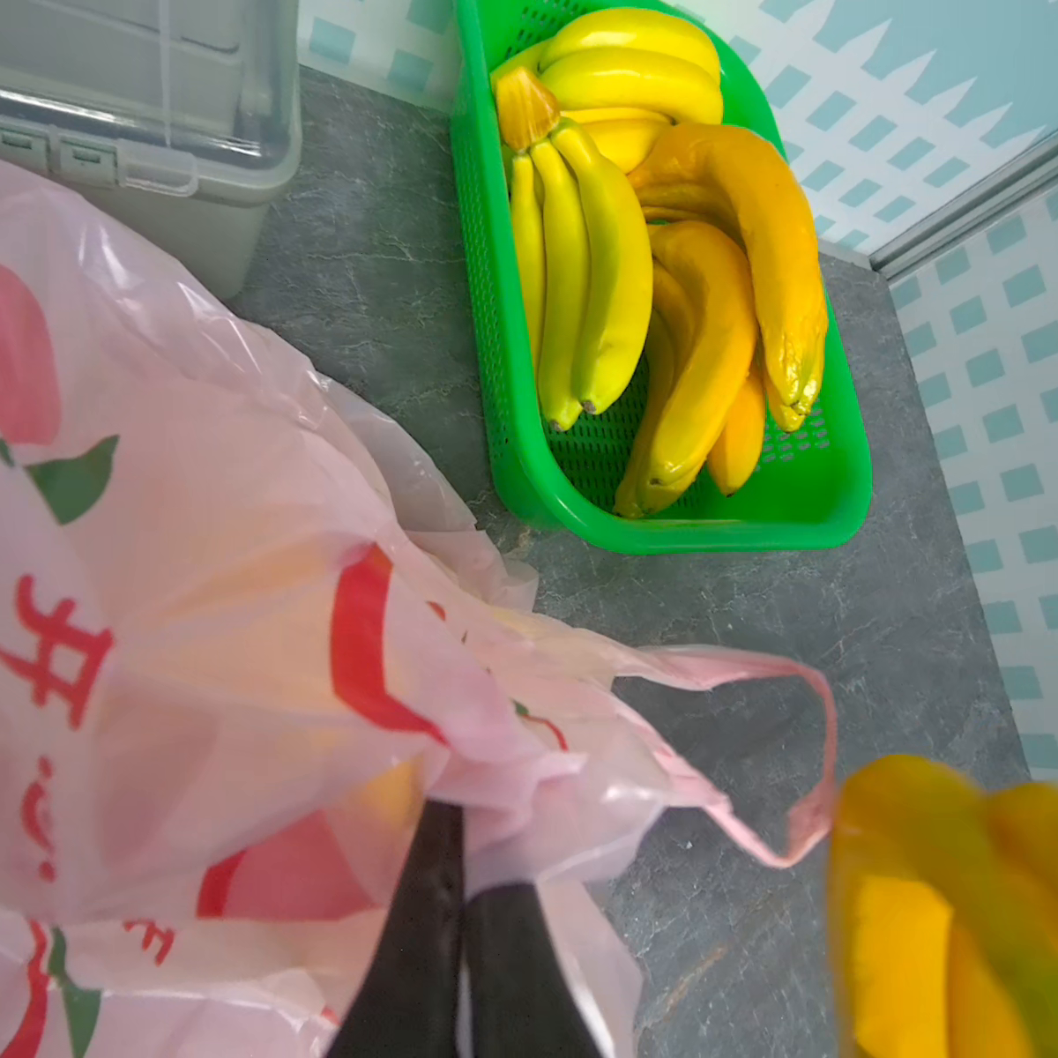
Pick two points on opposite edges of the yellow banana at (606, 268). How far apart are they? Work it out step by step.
True size ~ 14.7 cm
Edge pixels: (596, 147), (617, 398)
Apparent size = sqrt((617 - 596)**2 + (398 - 147)**2) = 252 px
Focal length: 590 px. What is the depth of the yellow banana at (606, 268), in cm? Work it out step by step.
Distance from the camera = focal length * true size / apparent size = 590 * 14.7 / 252 = 34.4 cm
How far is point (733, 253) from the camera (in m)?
0.368
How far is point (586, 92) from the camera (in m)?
0.375
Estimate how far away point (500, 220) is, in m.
0.302
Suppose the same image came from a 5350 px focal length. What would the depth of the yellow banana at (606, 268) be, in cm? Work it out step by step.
Distance from the camera = focal length * true size / apparent size = 5350 * 14.7 / 252 = 312.1 cm
